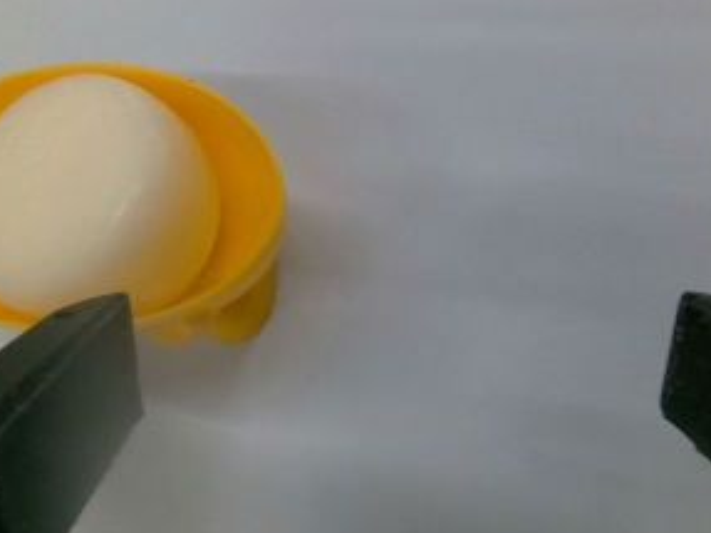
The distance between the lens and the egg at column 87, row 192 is 12.8 cm.
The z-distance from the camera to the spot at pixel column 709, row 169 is 16.0 cm.
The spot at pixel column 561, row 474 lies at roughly 14.4 cm from the camera.
